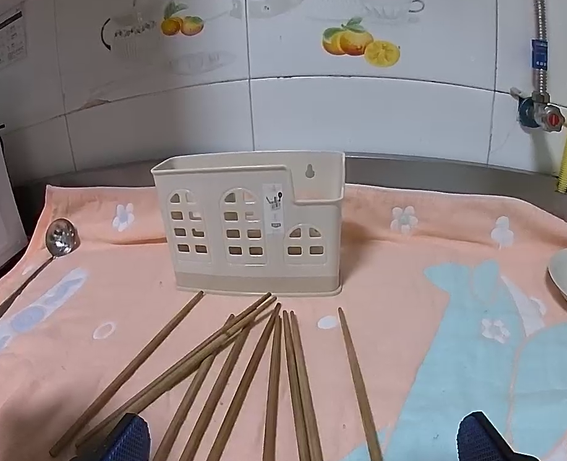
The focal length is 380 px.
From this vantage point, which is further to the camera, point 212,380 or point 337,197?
point 337,197

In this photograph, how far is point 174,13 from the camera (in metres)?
0.47

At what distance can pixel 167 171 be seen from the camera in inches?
14.54

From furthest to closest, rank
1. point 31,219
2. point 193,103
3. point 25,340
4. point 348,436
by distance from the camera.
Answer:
point 31,219
point 193,103
point 25,340
point 348,436

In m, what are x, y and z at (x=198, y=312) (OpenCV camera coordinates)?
(-0.089, 0.083, 0.385)

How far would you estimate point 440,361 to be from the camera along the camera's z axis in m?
0.30

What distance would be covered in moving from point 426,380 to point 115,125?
55.9cm

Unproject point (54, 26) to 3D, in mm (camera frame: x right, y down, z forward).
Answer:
(-379, -367, 492)

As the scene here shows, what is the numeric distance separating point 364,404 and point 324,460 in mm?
58

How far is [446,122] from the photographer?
18.52 inches

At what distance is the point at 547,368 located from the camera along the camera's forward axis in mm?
270

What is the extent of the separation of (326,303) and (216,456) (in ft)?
0.67

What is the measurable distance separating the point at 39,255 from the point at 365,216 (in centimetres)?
52.4

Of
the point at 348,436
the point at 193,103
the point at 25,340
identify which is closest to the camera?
the point at 348,436

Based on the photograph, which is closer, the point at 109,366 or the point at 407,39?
the point at 109,366

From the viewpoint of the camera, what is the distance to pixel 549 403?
233mm

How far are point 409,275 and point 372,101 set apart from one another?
23.3 cm

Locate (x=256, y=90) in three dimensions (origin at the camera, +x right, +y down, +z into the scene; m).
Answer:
(-0.038, -0.195, 0.503)

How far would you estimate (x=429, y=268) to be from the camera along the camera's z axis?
1.455 ft

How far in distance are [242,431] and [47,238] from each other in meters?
0.50

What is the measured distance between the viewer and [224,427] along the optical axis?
24.4 cm

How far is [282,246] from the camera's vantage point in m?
0.38

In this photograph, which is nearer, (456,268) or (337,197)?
(337,197)
